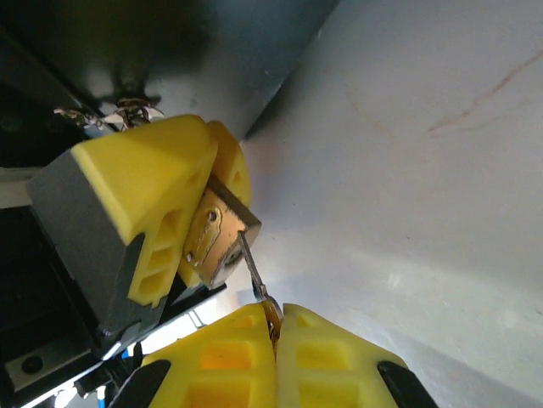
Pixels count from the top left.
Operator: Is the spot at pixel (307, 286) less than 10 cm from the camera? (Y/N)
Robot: N
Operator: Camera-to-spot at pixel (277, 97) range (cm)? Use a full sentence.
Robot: Seen from the camera, the spot at pixel (277, 97) lies at a depth of 19.4 cm.
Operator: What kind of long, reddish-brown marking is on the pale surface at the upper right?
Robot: Streak
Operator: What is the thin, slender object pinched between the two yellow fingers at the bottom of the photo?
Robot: It looks like a key.
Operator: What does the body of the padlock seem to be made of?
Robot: It seems to be made of metal, probably brass.
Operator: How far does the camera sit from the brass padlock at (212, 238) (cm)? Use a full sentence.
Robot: As far as I can tell, the brass padlock at (212, 238) is 10.7 cm from the camera.
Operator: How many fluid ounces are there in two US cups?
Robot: 16 fluid ounces
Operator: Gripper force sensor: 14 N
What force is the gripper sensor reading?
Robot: 14 N
